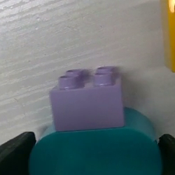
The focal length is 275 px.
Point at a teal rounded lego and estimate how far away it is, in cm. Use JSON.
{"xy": [96, 164], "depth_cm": 12.5}
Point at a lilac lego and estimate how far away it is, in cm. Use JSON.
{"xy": [87, 102], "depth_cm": 11.7}
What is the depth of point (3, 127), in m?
0.157
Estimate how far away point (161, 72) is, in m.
0.143
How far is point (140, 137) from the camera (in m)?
0.121
